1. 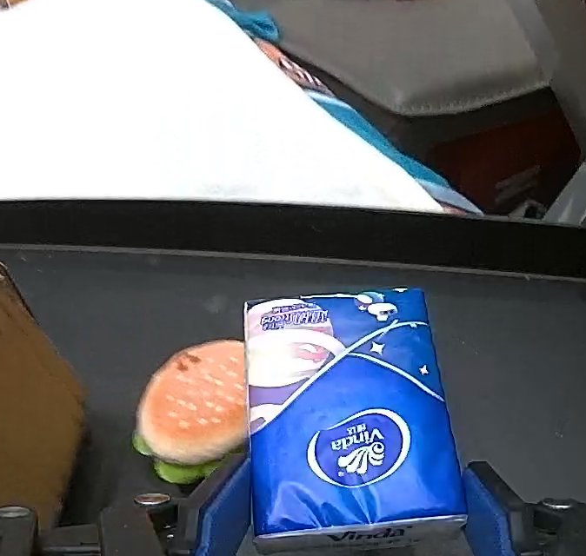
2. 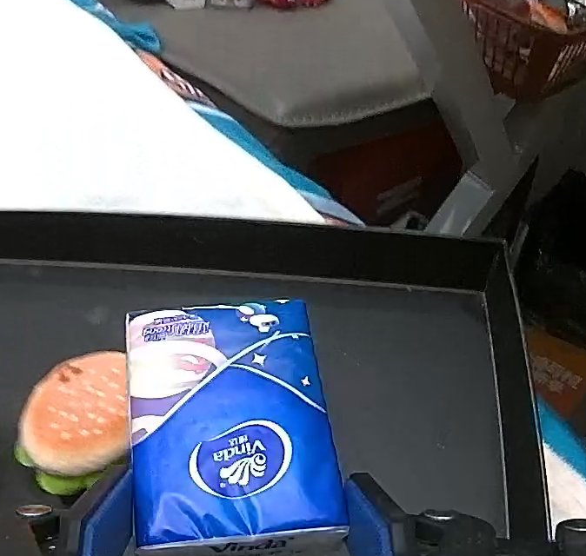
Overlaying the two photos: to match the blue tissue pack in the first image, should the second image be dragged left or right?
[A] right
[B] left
[A] right
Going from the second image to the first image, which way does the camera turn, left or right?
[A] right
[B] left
[B] left
